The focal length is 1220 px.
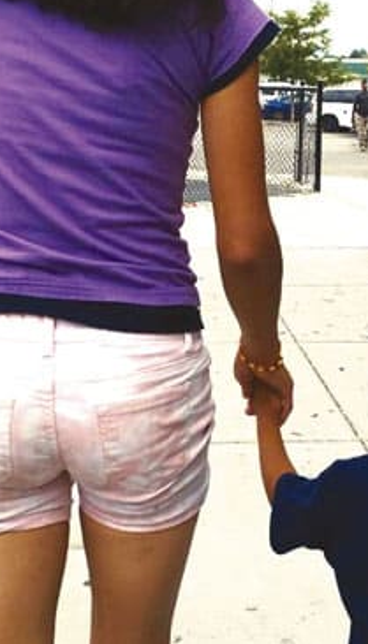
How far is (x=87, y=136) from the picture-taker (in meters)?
1.62

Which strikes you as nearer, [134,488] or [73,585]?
[134,488]

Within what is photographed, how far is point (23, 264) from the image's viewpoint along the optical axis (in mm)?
1643

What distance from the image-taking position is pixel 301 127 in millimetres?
17511

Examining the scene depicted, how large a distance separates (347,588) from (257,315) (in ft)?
1.39

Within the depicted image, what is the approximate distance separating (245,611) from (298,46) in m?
51.9

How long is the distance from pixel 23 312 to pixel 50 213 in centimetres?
14

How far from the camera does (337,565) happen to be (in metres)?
1.65

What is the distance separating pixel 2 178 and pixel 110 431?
1.21 ft

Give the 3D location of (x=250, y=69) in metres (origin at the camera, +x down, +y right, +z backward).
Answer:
(-0.35, 0.09, -1.69)

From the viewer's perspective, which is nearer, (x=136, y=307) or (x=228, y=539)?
(x=136, y=307)

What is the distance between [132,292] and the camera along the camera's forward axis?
1.65 metres

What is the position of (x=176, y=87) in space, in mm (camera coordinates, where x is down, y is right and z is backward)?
(-313, -9, -1642)

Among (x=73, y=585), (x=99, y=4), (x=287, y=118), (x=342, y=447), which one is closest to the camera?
(x=99, y=4)

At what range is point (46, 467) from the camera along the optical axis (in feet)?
5.50

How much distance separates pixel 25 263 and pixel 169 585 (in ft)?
1.74

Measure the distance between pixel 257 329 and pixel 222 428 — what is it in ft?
11.1

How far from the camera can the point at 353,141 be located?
35.2 meters

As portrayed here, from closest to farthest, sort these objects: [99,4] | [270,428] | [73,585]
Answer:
1. [99,4]
2. [270,428]
3. [73,585]

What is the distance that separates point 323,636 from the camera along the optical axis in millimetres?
3275

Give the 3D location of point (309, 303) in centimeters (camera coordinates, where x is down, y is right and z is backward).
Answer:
(-12, 81, -792)

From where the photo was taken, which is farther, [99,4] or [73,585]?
[73,585]

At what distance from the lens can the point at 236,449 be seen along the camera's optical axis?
4866 millimetres
